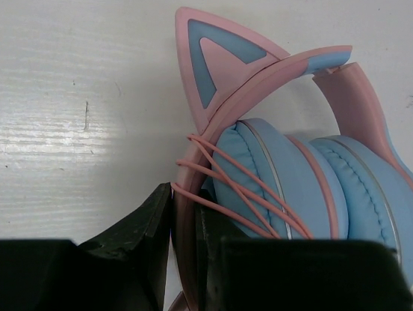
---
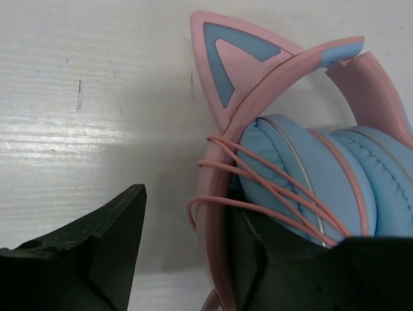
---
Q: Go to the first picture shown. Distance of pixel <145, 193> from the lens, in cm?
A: 18.2 cm
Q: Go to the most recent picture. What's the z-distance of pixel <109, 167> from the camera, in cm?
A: 17.0 cm
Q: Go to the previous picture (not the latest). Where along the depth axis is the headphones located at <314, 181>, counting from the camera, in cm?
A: 11.9 cm
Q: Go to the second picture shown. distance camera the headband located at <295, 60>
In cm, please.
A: 13.2 cm
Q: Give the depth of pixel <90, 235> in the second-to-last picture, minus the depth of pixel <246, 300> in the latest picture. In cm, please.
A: 9.0 cm
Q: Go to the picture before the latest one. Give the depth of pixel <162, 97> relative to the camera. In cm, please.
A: 17.9 cm
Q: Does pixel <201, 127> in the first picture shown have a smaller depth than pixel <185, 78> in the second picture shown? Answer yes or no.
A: yes
